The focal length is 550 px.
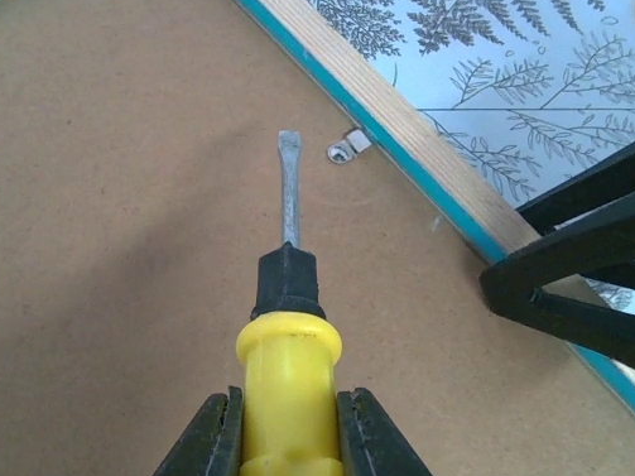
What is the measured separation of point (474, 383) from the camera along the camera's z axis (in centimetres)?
16.6

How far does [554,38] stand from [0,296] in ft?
0.792

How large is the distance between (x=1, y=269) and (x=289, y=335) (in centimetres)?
9.8

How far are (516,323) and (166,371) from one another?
10.9 centimetres

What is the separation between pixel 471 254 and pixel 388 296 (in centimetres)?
3.4

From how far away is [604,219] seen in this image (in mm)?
137

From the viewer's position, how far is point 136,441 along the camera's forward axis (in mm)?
138

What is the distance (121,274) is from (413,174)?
9.9 centimetres

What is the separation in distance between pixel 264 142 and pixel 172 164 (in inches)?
1.24

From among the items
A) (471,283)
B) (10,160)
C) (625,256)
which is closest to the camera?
(625,256)

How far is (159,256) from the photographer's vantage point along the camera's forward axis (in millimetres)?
157

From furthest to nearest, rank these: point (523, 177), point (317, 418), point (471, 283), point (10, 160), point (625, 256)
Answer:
point (523, 177) > point (471, 283) > point (10, 160) > point (625, 256) > point (317, 418)

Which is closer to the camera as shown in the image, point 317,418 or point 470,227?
point 317,418

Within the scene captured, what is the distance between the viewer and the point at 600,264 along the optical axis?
141 mm

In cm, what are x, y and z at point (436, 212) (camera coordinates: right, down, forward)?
(3.9, -0.9, 18.5)

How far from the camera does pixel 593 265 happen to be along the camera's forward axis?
0.143 metres

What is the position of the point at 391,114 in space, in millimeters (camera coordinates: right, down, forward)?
(25, -42, 186)

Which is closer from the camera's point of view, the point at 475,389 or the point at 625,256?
the point at 625,256

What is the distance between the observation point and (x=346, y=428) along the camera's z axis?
3.10 inches

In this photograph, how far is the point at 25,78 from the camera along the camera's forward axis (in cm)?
16.8

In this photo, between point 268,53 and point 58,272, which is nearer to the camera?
point 58,272

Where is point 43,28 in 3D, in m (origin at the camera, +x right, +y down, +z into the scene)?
(-0.093, -0.071, 0.176)

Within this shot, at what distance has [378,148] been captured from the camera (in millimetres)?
189
